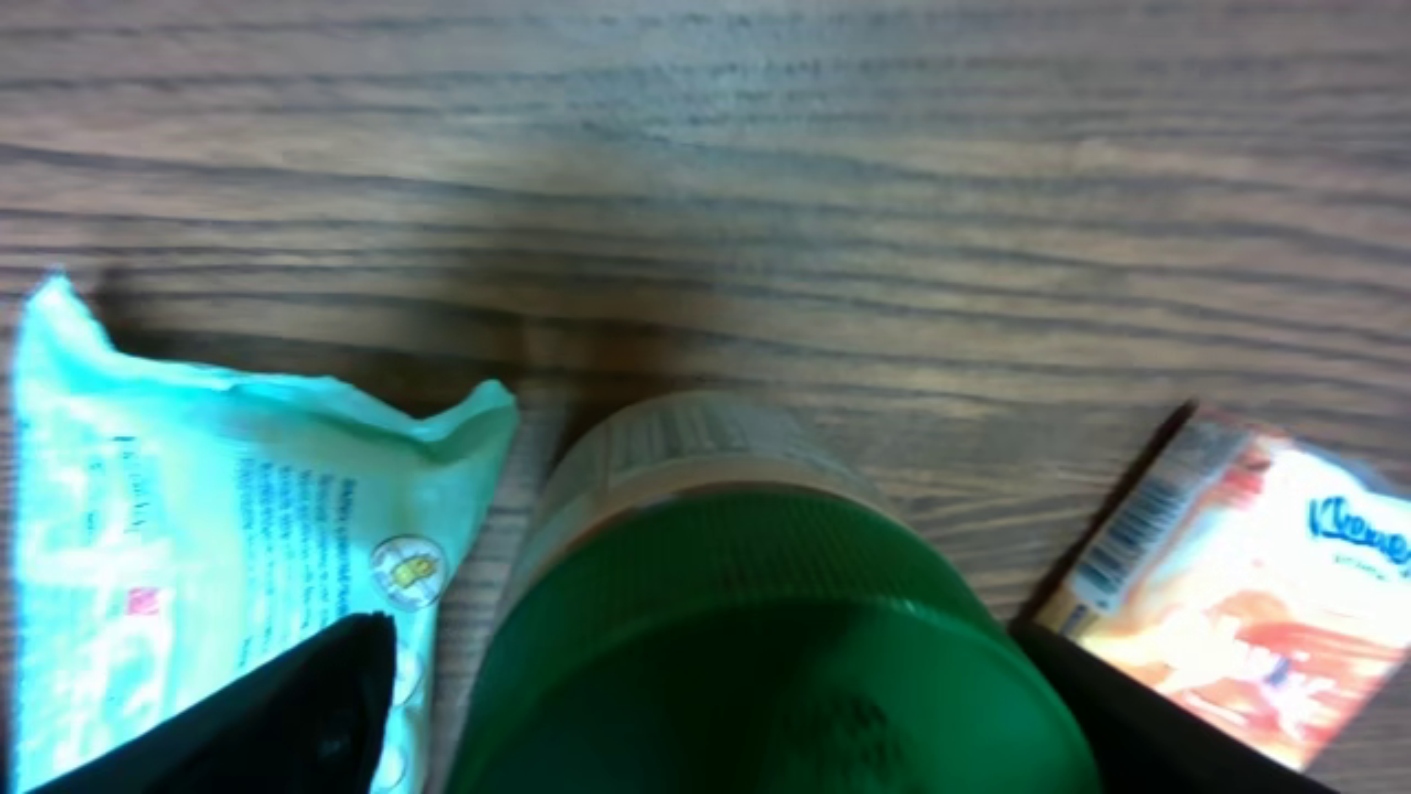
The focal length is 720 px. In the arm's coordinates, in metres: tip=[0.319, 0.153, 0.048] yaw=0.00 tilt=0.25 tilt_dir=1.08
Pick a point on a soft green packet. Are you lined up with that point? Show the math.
Soft green packet: pixel (248, 506)
Where the gripper would land: (669, 514)
Gap right in the image ≈ -0.068 m
Gap up in the image ≈ 0.013 m
Image right, in the arm's axes = (cos(yaw), sin(yaw)) = (cos(0.00), sin(0.00)) = (1.000, 0.000)
Image up, in the arm's axes = (-sin(yaw), cos(yaw)) = (0.000, 1.000)
Move = gap right × image right + gap up × image up = -0.068 × (1.000, 0.000) + 0.013 × (0.000, 1.000) = (-0.068, 0.013) m
New position = tip + move = (0.319, 0.153) + (-0.068, 0.013) = (0.251, 0.166) m
Distance to move = √((-0.068)² + 0.013²) = 0.069 m
Lined up (within 0.02 m)? 0.069 ≥ 0.02, so no
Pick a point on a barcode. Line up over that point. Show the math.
Barcode: pixel (1149, 514)
Where the gripper would land: (669, 514)
Gap right in the image ≈ 0.094 m
Gap up in the image ≈ 0.001 m
Image right, in the arm's axes = (cos(yaw), sin(yaw)) = (cos(0.00), sin(0.00)) = (1.000, 0.000)
Image up, in the arm's axes = (-sin(yaw), cos(yaw)) = (0.000, 1.000)
Move = gap right × image right + gap up × image up = 0.094 × (1.000, 0.000) + 0.001 × (0.000, 1.000) = (0.094, 0.001) m
New position = tip + move = (0.319, 0.153) + (0.094, 0.001) = (0.413, 0.154) m
Distance to move = √(0.094² + 0.001²) = 0.094 m
Lined up already (within 0.02 m)? 0.094 ≥ 0.02, so no
